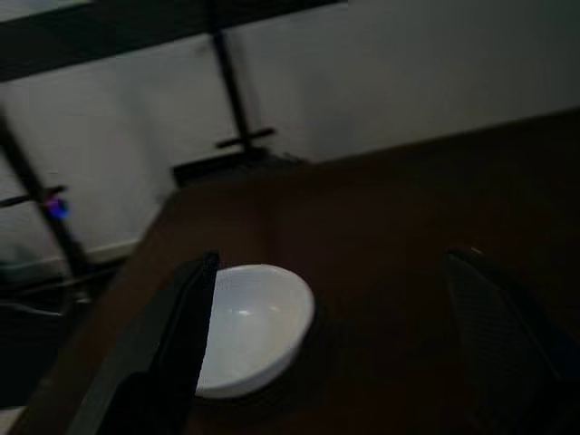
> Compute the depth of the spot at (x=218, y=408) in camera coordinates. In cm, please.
Around 27.8 cm.
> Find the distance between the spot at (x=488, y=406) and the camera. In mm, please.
Around 84 mm.
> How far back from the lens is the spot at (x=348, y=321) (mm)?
Around 331 mm.
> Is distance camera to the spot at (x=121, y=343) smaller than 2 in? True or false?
False.
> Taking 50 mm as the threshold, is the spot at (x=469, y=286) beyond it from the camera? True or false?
True.
